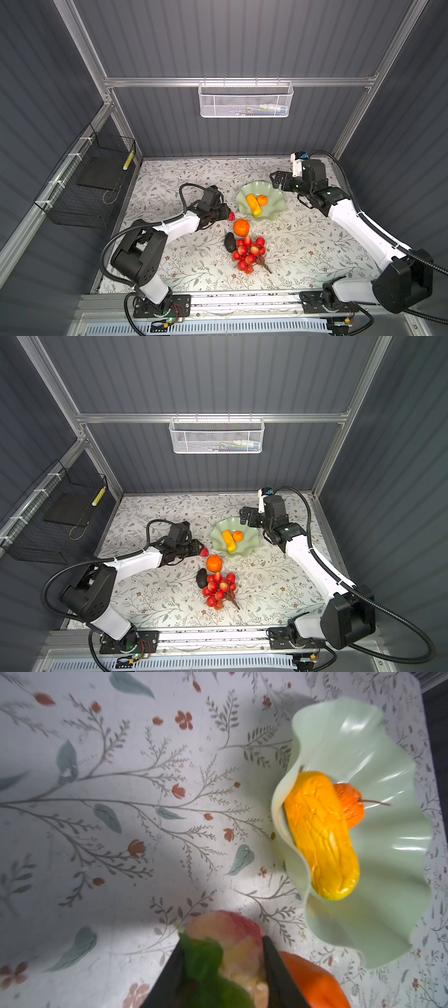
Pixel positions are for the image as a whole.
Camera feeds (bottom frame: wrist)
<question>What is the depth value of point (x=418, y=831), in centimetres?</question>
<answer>22.1 cm.</answer>
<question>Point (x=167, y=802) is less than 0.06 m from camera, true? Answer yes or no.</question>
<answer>No.</answer>
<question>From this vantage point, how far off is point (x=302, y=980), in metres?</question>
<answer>0.126 m.</answer>
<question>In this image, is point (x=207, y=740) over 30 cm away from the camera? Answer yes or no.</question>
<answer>No.</answer>
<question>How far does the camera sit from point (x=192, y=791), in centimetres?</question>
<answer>16.0 cm.</answer>
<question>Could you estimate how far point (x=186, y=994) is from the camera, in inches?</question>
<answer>2.8 in.</answer>
